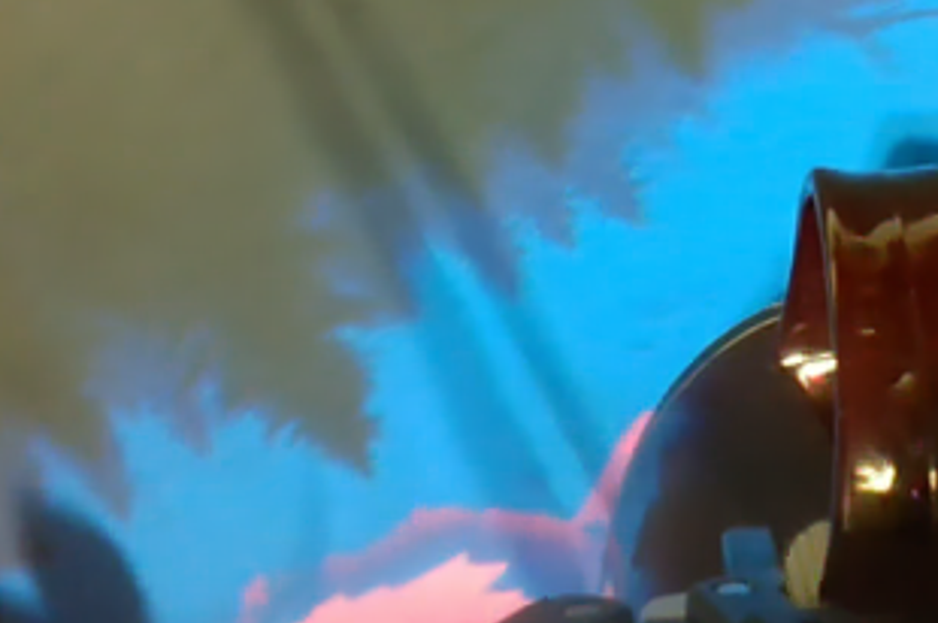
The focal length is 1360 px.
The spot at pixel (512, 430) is 0 millimeters above the work surface.
